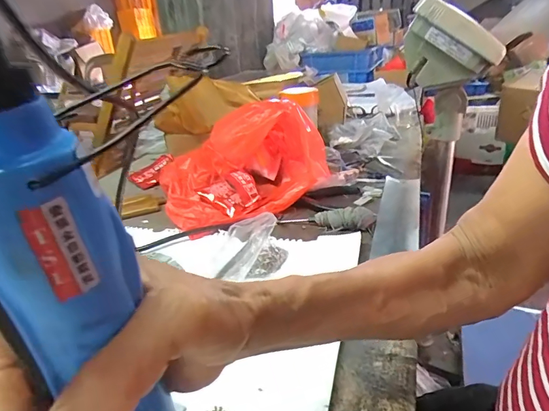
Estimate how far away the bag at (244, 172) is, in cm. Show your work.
Endpoints: (170, 219), (313, 123)
Physical size: about 26.7 cm
Size in pixels = sqrt((313 - 170)^2 + (219 - 123)^2) = 172 px
Focal length: about 400 px
Depth = focal length * physical size / size in pixels = 400 * 26.7 / 172 = 62.1 cm
